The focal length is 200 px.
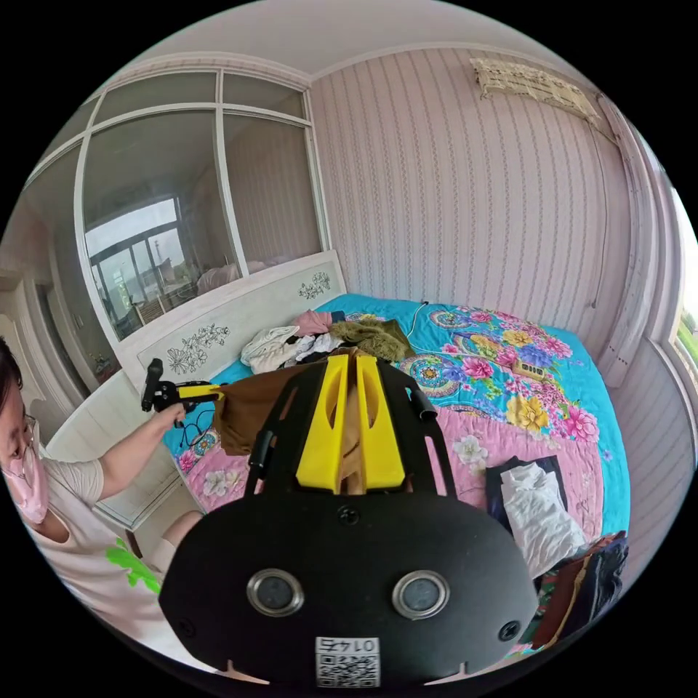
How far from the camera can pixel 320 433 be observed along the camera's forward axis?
2.83 inches

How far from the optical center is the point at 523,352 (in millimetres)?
1122

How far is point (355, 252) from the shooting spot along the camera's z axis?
2.022m

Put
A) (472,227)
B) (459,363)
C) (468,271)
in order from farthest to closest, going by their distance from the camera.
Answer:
(468,271) > (472,227) > (459,363)

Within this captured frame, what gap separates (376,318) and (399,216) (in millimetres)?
1003

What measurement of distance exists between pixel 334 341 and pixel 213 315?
0.880 m

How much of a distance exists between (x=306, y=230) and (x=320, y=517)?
8.180ft

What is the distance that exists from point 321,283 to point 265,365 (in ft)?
3.792

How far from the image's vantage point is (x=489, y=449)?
0.690 metres

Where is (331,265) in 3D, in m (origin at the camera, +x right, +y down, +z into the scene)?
(-0.185, -0.989, 2.062)

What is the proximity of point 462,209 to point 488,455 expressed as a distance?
1811mm

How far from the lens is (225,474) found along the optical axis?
0.730 metres

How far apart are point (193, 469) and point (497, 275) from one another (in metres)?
2.579

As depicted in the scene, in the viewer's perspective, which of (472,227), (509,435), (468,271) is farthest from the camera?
(468,271)

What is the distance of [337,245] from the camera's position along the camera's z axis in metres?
2.067

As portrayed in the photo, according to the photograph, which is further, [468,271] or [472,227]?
[468,271]

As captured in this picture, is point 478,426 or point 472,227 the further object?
point 472,227

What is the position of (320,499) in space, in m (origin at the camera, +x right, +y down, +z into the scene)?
(-0.008, 0.040, 0.048)

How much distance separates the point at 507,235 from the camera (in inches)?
47.60

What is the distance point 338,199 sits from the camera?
174.5 centimetres

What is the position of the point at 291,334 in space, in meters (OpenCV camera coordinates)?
(-0.387, -0.149, 1.338)

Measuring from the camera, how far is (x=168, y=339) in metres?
0.991

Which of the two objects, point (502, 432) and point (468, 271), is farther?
point (468, 271)
